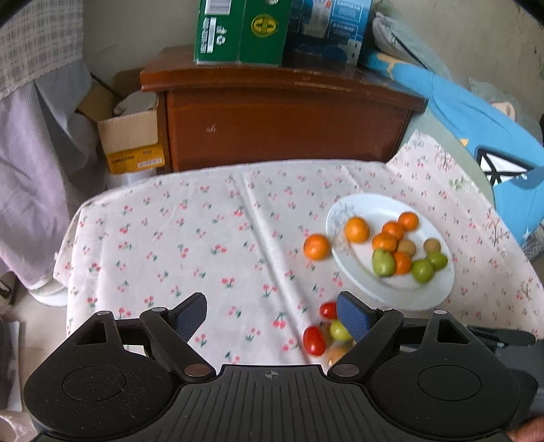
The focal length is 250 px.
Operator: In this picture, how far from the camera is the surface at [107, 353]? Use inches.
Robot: The surface at [107, 353] sits about 2.4 in away.
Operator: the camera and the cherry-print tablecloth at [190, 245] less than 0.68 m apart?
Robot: yep
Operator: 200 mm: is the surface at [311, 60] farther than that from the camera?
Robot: yep
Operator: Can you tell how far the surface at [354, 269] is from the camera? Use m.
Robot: 0.275 m or so.
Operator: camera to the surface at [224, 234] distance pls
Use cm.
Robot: 30.1 cm.
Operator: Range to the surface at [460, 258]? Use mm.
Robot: It's 329 mm away.
